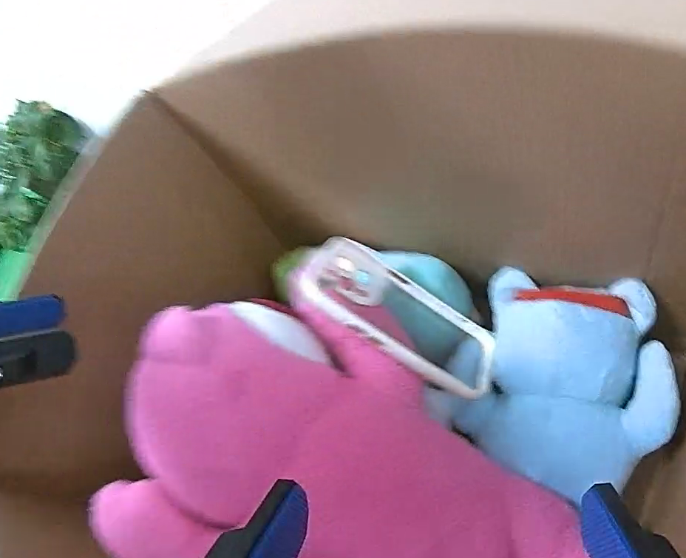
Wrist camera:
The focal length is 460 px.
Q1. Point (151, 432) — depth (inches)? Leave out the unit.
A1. 9.3

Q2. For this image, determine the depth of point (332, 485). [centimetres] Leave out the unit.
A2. 22.6

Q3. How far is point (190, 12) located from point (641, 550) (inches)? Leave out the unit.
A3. 36.8

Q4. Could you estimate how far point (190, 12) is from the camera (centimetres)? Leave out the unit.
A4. 72.0

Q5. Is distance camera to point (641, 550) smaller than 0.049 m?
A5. no

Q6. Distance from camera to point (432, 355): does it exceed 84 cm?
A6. no

